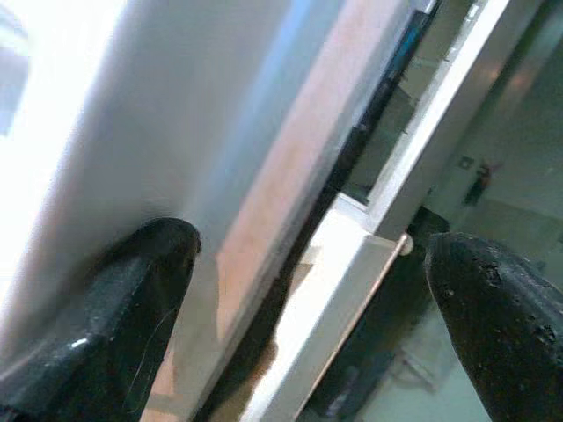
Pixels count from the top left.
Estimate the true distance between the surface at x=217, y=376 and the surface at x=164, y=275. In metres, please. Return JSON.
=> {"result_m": 0.087}
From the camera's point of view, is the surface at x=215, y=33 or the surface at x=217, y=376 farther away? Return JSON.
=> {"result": "surface at x=217, y=376"}
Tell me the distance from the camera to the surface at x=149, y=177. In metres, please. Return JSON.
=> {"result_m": 0.078}
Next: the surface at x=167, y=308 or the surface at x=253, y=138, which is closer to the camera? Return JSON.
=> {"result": "surface at x=167, y=308"}
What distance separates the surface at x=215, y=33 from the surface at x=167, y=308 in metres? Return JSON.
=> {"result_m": 0.060}
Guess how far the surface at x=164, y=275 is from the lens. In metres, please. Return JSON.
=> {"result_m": 0.075}
